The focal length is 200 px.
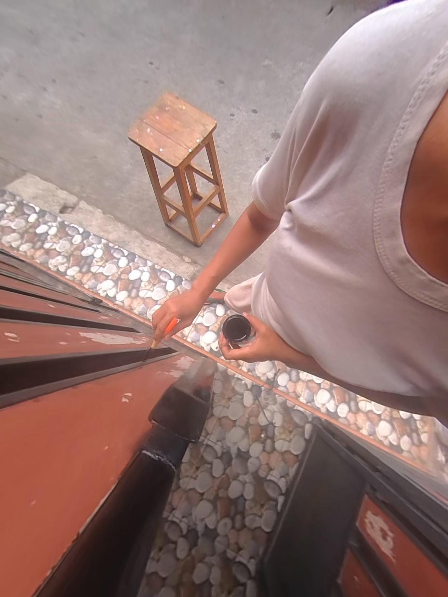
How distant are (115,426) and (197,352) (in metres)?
1.05

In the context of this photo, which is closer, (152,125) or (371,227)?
(371,227)

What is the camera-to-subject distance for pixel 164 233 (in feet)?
5.13

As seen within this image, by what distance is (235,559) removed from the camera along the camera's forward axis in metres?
1.03

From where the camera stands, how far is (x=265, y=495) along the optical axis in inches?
42.85

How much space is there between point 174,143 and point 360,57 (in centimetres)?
93.3

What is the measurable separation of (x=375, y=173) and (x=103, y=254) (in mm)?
1672

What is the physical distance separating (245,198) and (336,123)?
1.67 metres

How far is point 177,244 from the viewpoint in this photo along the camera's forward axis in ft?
5.05

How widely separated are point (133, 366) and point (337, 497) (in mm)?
1055

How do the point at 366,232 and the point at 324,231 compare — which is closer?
the point at 366,232

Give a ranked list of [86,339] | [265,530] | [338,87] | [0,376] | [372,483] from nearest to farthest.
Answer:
[338,87], [0,376], [86,339], [372,483], [265,530]

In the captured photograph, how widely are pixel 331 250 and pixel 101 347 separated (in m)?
0.41

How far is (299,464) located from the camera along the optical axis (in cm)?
111.9

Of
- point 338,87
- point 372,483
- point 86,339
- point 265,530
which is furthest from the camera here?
point 265,530

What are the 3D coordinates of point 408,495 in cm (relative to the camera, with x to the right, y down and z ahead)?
(57.0, 60.9, 61.0)

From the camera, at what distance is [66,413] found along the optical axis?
0.16 metres

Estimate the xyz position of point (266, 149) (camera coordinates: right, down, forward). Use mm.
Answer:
(378, -1319, 1751)

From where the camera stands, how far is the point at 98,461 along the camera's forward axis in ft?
0.43

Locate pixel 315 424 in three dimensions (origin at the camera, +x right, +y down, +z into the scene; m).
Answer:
(0.530, 0.732, 1.144)

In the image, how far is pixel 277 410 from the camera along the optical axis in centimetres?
118.1

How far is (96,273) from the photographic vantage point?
1.40 meters

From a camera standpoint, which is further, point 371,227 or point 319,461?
point 319,461
